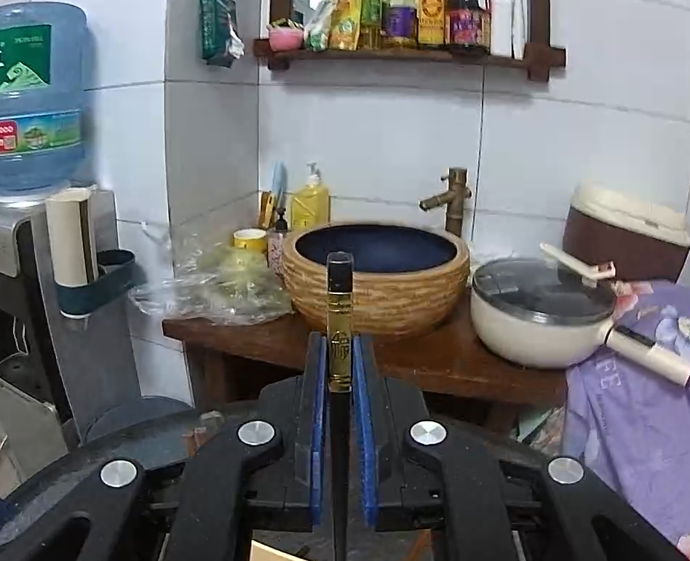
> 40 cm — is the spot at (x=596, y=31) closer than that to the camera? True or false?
false
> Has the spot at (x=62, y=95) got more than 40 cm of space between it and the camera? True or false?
true
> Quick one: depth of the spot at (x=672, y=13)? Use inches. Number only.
29.5
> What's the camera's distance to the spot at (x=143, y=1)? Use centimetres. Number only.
71.1
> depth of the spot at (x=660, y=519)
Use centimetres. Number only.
49.4
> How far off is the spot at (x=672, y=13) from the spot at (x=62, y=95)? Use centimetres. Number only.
143.6
